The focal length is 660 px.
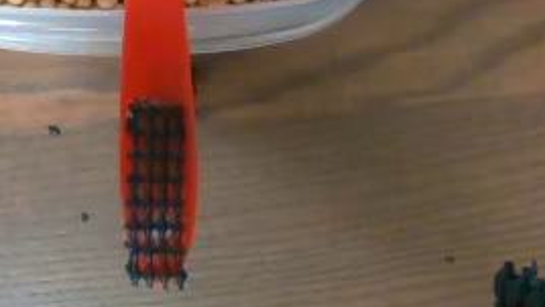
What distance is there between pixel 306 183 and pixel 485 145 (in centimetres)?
7.6

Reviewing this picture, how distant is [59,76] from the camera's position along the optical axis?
0.252 metres

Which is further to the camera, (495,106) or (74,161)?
(495,106)

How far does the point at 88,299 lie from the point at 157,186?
0.097 metres

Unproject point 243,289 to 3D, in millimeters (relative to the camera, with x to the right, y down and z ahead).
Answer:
(-13, 53, 262)

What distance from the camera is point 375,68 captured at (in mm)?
284

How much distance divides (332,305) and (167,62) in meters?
0.134

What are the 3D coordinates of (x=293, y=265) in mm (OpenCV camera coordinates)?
(7, 44, 268)

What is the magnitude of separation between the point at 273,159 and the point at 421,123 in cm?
6.3

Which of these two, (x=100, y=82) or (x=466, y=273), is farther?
(x=466, y=273)

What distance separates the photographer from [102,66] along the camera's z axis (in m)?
0.257

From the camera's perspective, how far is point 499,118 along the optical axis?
294mm

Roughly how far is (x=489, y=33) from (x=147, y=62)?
17.2 cm

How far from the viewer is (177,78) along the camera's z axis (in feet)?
0.587

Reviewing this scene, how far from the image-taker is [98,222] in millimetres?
251

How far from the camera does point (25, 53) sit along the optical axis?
9.83 inches

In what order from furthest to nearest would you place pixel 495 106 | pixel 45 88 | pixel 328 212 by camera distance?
pixel 495 106 → pixel 328 212 → pixel 45 88

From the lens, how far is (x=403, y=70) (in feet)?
0.940

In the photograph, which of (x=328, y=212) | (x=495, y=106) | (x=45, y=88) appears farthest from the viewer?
(x=495, y=106)

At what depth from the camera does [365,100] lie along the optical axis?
0.923ft

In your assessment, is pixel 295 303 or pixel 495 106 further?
pixel 495 106

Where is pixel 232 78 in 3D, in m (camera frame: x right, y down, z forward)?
(-0.017, -0.031, 0.269)

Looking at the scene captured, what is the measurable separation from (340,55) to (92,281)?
135 mm
